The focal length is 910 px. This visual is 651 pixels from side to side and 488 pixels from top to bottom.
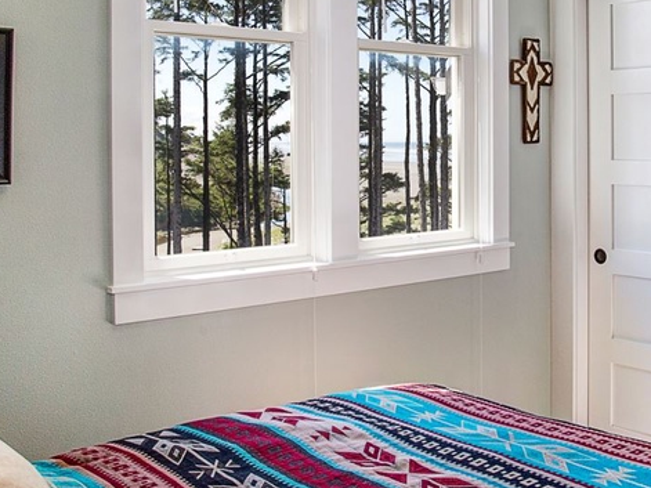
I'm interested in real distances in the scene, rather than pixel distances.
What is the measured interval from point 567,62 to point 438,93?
0.61m

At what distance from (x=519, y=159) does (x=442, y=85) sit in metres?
0.46

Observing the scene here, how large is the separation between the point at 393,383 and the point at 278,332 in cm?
55

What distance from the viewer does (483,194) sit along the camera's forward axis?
141 inches

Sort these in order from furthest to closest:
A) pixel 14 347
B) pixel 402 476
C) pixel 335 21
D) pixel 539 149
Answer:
pixel 539 149 → pixel 335 21 → pixel 14 347 → pixel 402 476

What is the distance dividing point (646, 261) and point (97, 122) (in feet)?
6.94

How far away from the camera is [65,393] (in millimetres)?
2674

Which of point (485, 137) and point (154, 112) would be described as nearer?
point (154, 112)

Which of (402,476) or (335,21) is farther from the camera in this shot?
(335,21)

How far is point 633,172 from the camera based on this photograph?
3.48m

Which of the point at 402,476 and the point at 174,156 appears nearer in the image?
the point at 402,476

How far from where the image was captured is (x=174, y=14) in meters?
2.81

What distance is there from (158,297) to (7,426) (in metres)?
0.50

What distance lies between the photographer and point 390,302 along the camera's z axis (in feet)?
10.8

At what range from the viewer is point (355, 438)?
2.09 m

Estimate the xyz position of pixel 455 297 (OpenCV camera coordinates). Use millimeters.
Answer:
(504, 202, 3477)

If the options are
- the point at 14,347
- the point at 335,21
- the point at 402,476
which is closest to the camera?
the point at 402,476

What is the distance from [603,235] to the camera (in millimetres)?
3651

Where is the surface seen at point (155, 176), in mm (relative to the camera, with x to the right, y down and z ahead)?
(-502, -214, 2841)

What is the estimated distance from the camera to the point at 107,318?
272cm

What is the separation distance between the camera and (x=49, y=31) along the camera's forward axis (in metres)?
2.55

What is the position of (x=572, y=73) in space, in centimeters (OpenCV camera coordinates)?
(103, -71, 363)

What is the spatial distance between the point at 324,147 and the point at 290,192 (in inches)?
7.5
